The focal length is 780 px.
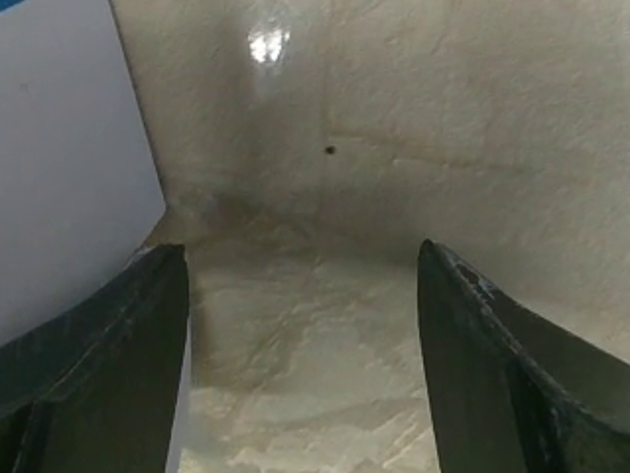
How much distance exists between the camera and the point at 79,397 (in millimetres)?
82

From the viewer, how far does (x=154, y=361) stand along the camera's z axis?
0.120 meters

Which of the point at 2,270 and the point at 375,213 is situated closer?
the point at 2,270

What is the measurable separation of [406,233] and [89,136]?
6.2cm

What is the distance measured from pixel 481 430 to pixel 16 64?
3.47 inches

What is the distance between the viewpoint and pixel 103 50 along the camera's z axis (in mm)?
138

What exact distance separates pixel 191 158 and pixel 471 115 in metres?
0.056

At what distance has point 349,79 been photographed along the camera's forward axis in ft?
0.452

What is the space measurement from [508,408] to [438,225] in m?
0.069

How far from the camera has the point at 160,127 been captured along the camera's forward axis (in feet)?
0.500

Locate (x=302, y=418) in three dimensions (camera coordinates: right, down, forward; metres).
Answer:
(-0.003, 0.042, 0.184)

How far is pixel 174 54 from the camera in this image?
14.3cm

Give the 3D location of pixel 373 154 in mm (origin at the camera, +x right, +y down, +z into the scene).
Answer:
(11, -15, 145)

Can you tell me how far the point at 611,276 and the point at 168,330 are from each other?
0.268 feet

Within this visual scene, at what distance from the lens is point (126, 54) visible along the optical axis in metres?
0.146

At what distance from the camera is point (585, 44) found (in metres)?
0.125

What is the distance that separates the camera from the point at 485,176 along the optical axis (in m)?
0.141

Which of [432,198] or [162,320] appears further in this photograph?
[432,198]

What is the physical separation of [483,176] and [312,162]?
0.032m

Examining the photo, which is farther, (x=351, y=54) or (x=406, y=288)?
(x=406, y=288)

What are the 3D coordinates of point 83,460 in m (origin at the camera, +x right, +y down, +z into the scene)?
(-0.025, 0.024, 0.084)
